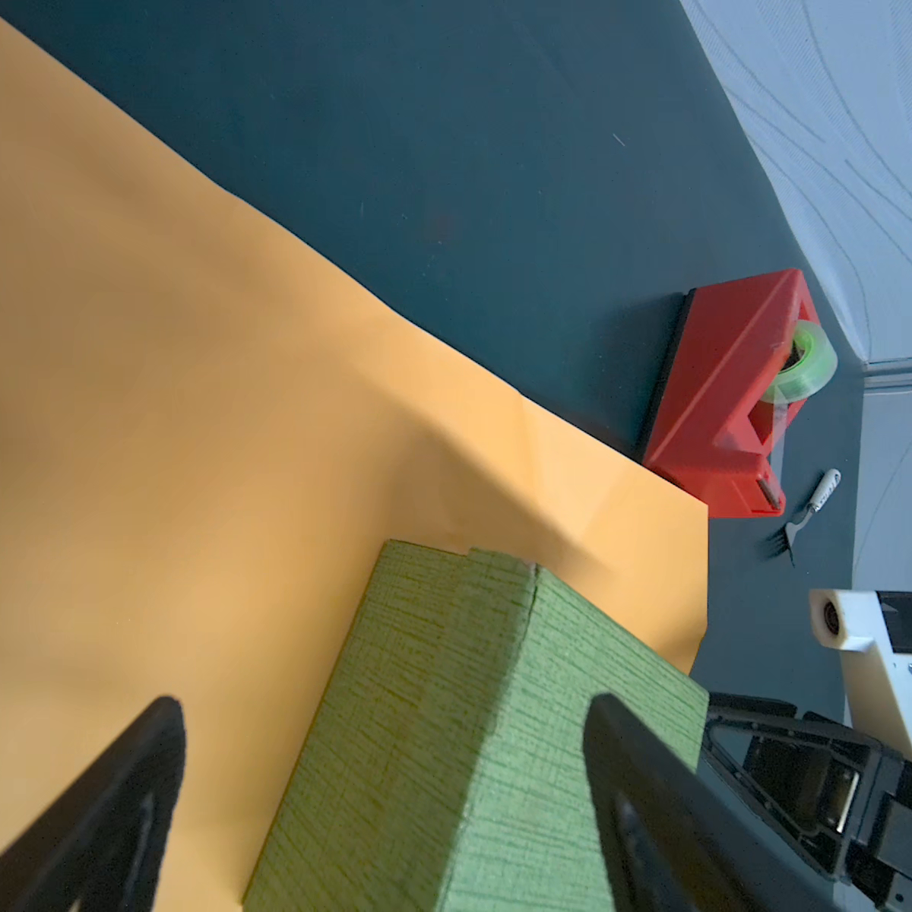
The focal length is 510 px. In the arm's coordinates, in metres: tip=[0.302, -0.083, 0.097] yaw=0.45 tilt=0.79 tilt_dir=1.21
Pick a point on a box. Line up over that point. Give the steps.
Box: pixel (491, 709)
Spot straight below the gripper: (215, 619)
Offset right in the picture ≈ 0.056 m
Offset up in the picture ≈ -0.018 m
Picture right, in the arm's axes = (cos(yaw), sin(yaw)) = (cos(0.45), sin(0.45)) = (0.900, 0.435)
Picture up, in the arm's axes = (-sin(yaw), cos(yaw)) = (-0.435, 0.900)
Move = offset right × picture right + offset up × picture up = 0.056 × (0.900, 0.435) + (-0.018) × (-0.435, 0.900) = (0.058, 0.008) m
New position = tip + move = (0.302, -0.083) + (0.058, 0.008) = (0.360, -0.075) m
Length of the move = √(0.058² + 0.008²) = 0.059 m
Lined up before moving (within 0.02 m)? 0.059 ≥ 0.02, so no
